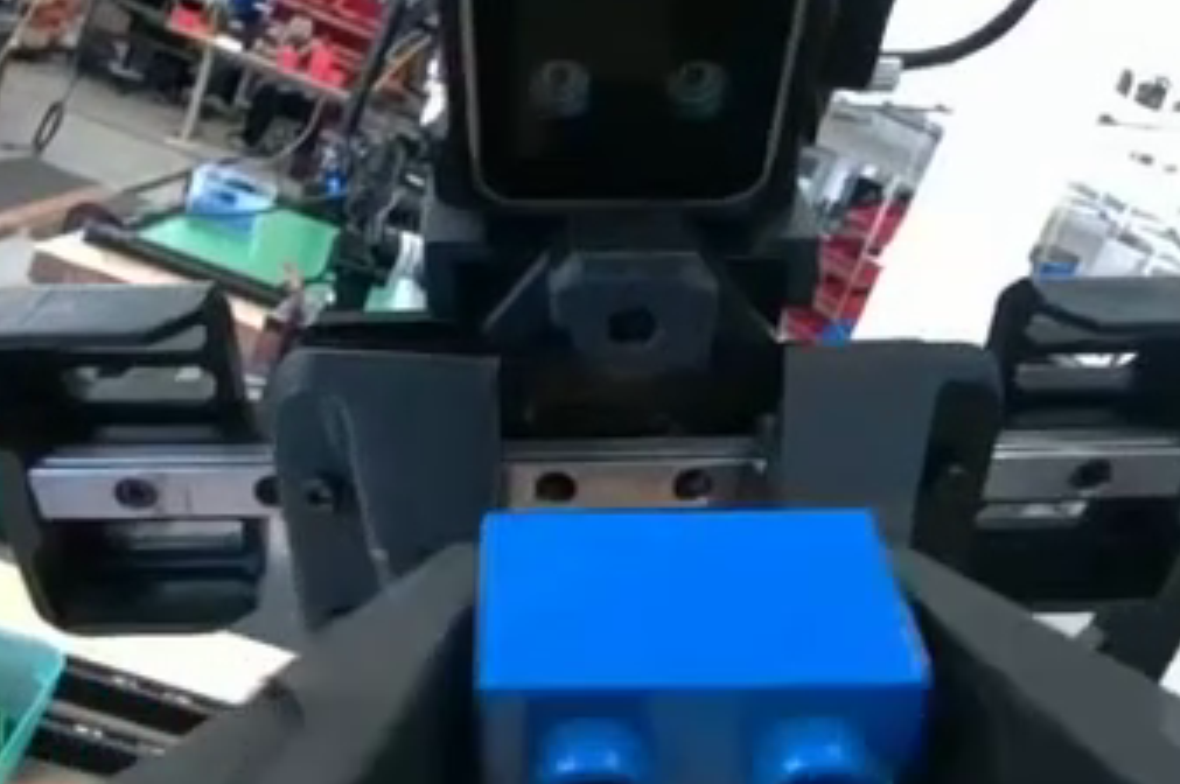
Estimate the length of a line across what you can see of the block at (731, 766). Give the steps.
Real size ≈ 3.1 cm
Edges: (484, 766), (901, 766)
Size in pixels = 901 - 484 = 417 px
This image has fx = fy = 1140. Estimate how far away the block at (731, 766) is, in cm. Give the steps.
Depth = focal length * real size / size in pixels = 1140 * 3.1 / 417 = 8.5 cm
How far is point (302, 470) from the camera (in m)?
0.158
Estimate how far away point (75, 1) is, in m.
5.534
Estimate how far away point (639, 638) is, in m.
0.083
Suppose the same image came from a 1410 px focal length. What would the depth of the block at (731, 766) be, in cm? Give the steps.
Depth = focal length * real size / size in pixels = 1410 * 3.1 / 417 = 10.5 cm
